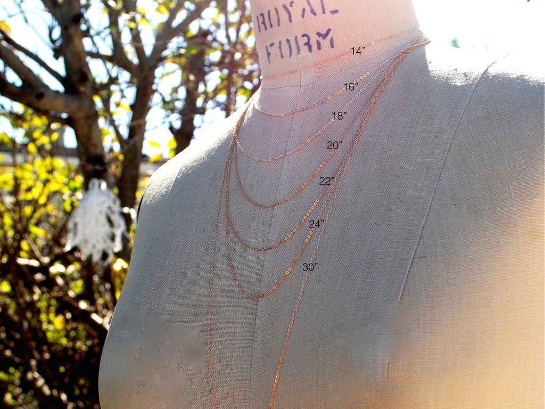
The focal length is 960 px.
Planning a pinch grasp: is the white hanging ornament at (97, 223) narrower than the 0.4 m finger gap? (Y/N)
Y
What's your best estimate of how long the white hanging ornament at (97, 223) is?
My estimate is 0.25 m.
How far away from the viewer does the white hanging ornament at (97, 223) sit?
The camera is 2.88 m from the white hanging ornament at (97, 223).
